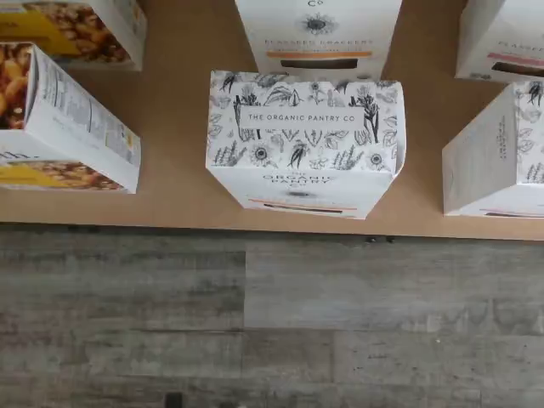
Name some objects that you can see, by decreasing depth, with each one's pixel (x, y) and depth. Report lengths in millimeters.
- white floral cracker box: [99, 34], 449 mm
- white floral cracker box: [306, 39], 425 mm
- white floral cracker box: [502, 41], 414 mm
- white floral cracker box: [495, 167], 347 mm
- white floral cracker box: [54, 135], 345 mm
- white floral cracker box: [275, 142], 317 mm

